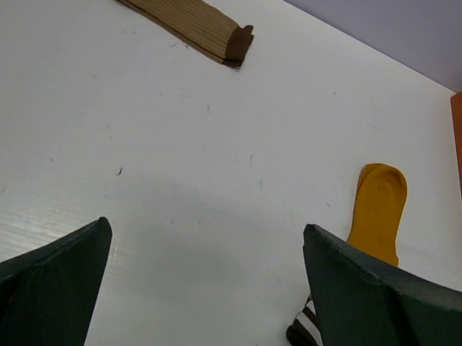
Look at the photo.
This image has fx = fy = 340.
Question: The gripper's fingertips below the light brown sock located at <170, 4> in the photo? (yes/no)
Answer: Yes.

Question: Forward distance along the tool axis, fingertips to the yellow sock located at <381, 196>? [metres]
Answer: I'd say 0.227 metres.

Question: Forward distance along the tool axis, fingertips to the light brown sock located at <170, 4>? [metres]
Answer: I'd say 0.399 metres.

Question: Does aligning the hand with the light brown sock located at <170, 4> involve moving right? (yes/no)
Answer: no

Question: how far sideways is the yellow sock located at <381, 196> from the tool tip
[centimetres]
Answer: I'd say 24.1 centimetres right.

